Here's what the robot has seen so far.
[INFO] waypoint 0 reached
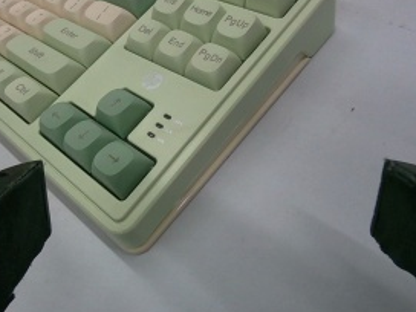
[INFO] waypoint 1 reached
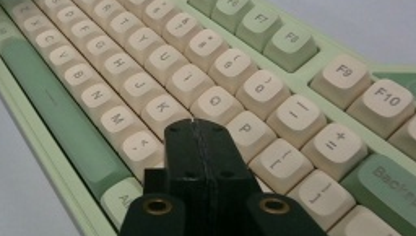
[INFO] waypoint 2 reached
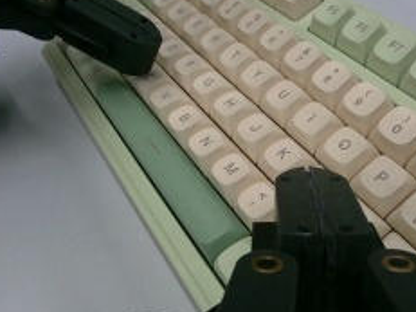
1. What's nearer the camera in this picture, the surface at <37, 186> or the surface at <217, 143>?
The surface at <217, 143>
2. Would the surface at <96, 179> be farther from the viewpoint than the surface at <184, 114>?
Yep
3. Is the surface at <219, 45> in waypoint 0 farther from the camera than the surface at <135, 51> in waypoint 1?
Nope
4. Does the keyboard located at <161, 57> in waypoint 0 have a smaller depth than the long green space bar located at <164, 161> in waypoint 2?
Yep
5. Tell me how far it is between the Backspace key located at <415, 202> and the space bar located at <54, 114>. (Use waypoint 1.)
14.9 cm
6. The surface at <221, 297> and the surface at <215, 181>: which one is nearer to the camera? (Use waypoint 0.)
The surface at <221, 297>
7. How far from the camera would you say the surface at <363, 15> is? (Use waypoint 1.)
22.7 cm
